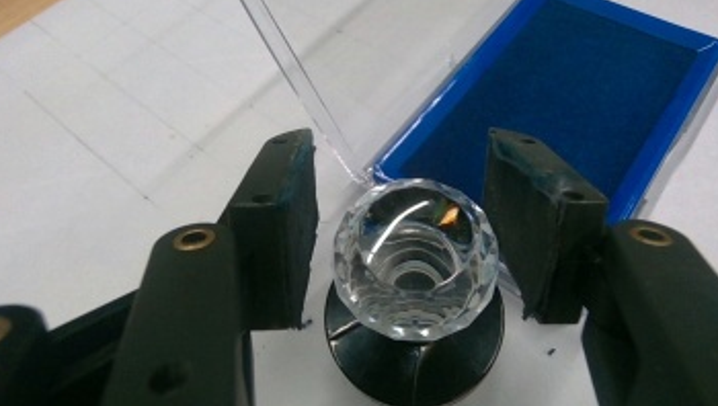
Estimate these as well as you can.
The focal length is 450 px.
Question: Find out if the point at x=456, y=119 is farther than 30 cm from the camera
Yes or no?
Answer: no

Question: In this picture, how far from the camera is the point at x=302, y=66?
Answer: 21.0 cm

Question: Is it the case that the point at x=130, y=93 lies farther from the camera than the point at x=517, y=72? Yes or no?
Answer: yes

